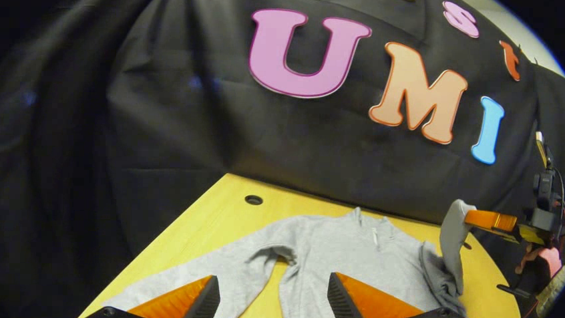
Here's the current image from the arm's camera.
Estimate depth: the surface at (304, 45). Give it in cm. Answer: ~52.2 cm
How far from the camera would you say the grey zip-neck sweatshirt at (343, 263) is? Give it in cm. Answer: ~38.0 cm
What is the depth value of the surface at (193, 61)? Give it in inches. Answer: ~21.7 in
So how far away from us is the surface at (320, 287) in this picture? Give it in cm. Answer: ~29.8 cm
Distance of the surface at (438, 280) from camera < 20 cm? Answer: No
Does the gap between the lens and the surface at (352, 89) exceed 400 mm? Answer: Yes
